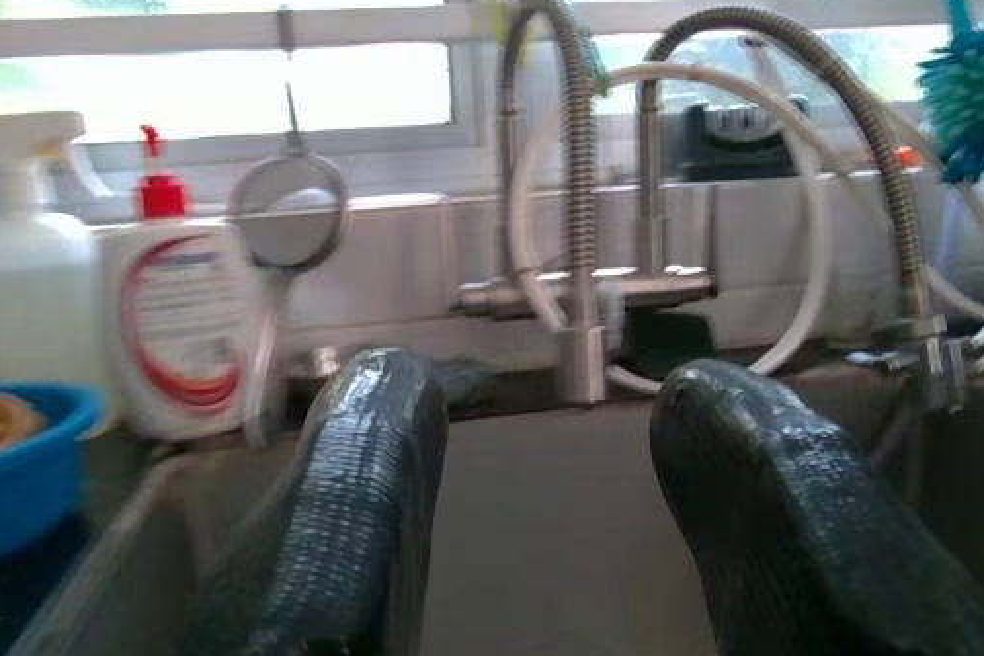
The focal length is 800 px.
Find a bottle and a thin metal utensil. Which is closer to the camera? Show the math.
Bottle: pixel (180, 282), depth: about 46.1 cm
Thin metal utensil: pixel (303, 174), depth: about 51.2 cm
Compare the depths: 46.1 < 51.2
Answer: bottle
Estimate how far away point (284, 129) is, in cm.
59.8
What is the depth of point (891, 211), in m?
0.433
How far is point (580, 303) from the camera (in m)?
0.341
